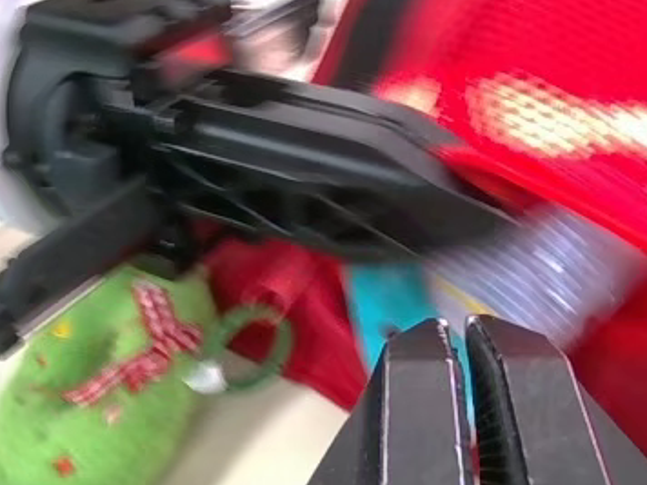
camera range to point (119, 188):
15 centimetres.
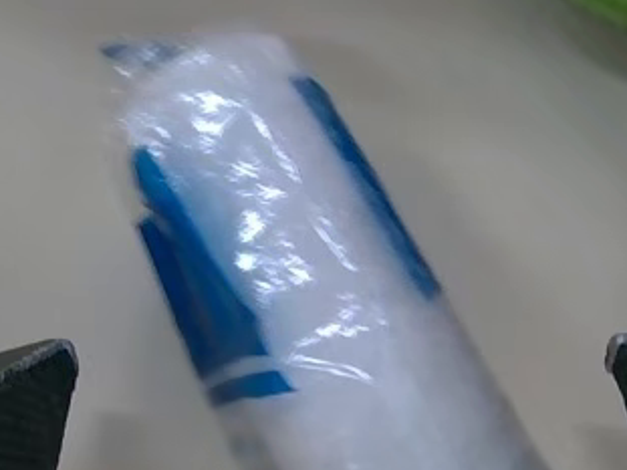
camera range to point (27, 454):
8 centimetres.
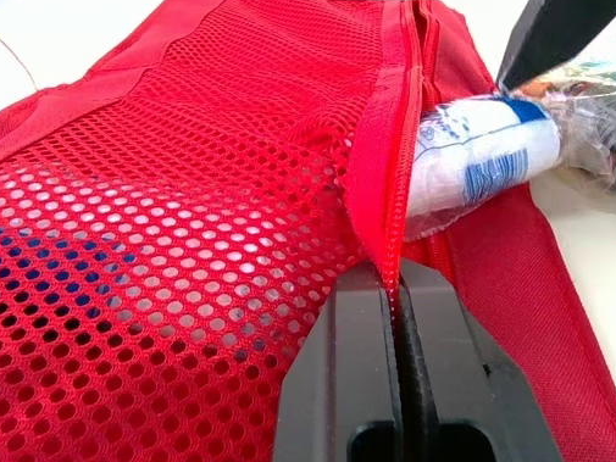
camera range to point (223, 300):
10 centimetres.
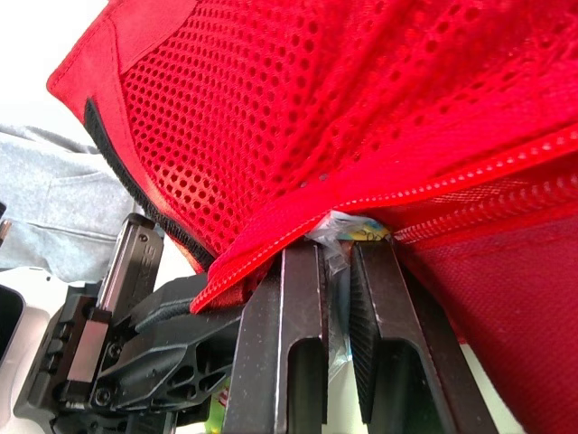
camera range to point (87, 331):
12 centimetres.
